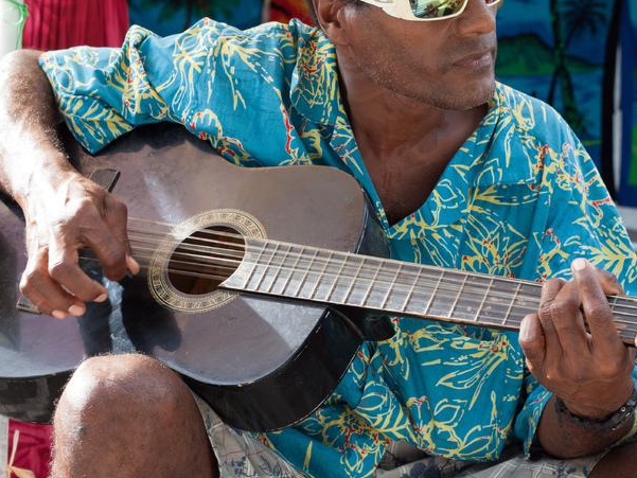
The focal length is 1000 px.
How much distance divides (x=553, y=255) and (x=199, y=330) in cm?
66

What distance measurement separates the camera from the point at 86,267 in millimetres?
1927

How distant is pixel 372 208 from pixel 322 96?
360 millimetres

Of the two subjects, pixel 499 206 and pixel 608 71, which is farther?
pixel 608 71

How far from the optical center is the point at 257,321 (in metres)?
1.69

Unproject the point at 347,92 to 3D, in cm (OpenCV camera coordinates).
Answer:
(6, -31, 213)

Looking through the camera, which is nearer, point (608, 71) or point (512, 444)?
point (512, 444)

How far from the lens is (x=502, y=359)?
183cm

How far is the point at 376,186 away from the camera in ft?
6.72

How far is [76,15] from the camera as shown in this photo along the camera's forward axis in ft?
11.6

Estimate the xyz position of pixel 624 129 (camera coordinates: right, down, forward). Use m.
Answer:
(1.49, -0.53, 4.75)

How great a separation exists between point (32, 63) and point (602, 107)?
324 cm

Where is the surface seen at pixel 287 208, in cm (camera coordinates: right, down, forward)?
(-5, -6, 184)

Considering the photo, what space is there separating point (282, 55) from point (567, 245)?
72 centimetres

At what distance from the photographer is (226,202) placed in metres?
1.91

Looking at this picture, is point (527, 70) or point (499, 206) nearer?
point (499, 206)

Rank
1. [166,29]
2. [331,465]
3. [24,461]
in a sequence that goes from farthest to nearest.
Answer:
[166,29] → [24,461] → [331,465]

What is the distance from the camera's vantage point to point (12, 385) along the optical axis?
5.89 ft

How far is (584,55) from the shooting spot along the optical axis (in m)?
4.76

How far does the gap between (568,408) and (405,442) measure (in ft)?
1.21

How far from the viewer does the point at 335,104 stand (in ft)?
6.76

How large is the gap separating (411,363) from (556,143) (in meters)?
0.53

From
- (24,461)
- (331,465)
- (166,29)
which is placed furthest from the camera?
(166,29)
